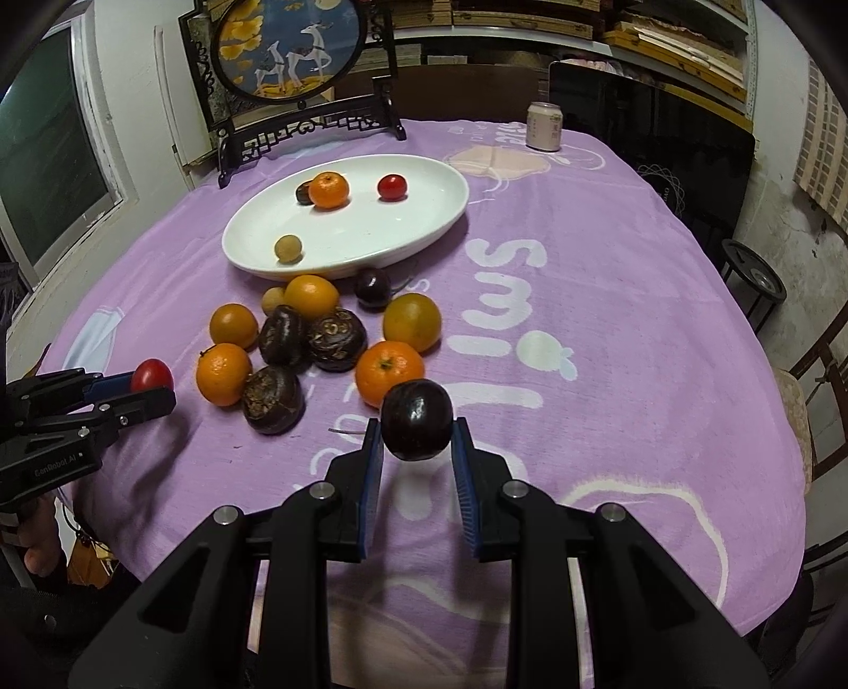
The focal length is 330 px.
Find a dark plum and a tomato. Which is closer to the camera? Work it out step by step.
Dark plum: pixel (416, 418), depth ≈ 11.0 cm
Tomato: pixel (152, 375), depth ≈ 14.8 cm
Comparison: 11.0 < 14.8
Closer to the camera: dark plum
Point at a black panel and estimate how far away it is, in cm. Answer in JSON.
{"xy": [652, 138], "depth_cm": 156.1}
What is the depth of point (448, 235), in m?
0.295
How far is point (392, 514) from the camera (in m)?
0.140
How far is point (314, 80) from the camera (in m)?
0.458
